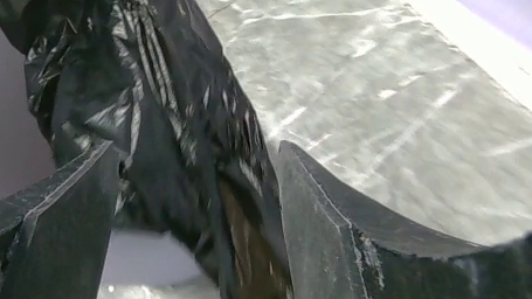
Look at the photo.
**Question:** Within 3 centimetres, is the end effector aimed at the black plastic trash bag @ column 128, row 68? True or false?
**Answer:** False

